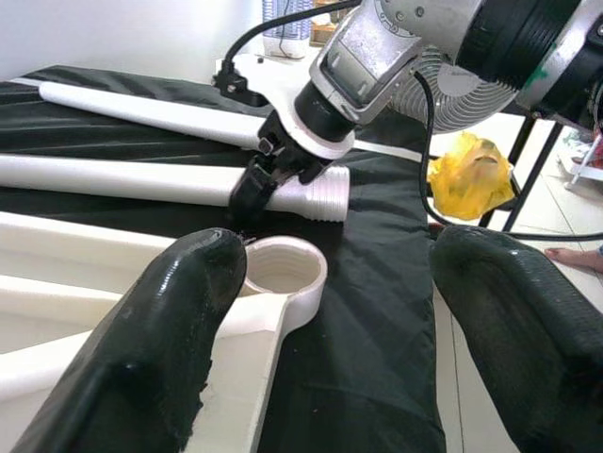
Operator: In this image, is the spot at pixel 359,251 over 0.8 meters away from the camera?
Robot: No
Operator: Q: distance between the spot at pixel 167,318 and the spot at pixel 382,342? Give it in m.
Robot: 0.238
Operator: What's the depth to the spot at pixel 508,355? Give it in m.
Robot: 0.069
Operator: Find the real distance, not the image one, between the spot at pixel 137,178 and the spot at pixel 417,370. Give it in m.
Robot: 0.298
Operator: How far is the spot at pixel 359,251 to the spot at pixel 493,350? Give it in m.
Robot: 0.282
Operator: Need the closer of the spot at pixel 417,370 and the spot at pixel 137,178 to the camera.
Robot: spot at pixel 417,370
